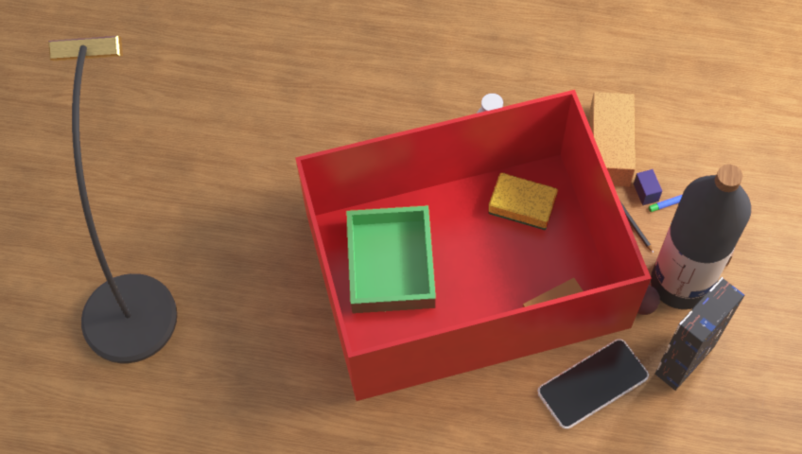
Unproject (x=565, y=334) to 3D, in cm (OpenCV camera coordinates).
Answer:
(22.4, 14.7, 162.3)

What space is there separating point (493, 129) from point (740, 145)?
405mm

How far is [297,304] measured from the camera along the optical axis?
5.588ft

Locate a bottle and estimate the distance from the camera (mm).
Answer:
(701, 237), 1493 mm

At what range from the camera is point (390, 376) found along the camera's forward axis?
1585 millimetres

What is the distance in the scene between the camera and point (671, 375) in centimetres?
160.3

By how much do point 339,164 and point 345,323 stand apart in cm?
22.6

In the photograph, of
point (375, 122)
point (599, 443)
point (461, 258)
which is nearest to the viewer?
point (599, 443)

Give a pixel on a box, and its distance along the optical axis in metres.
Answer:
(615, 133), 1.757 metres

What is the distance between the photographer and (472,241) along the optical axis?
5.704 ft

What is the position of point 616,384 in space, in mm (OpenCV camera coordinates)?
(295, 216, 1629)

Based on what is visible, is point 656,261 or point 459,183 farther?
point 459,183

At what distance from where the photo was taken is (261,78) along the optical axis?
1880 millimetres

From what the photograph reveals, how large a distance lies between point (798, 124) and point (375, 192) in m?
0.658

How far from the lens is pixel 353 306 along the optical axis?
5.481 ft

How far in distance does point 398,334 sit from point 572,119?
15.39 inches

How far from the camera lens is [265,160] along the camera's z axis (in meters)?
1.812

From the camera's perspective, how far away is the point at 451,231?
174.7cm

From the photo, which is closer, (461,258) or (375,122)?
(461,258)
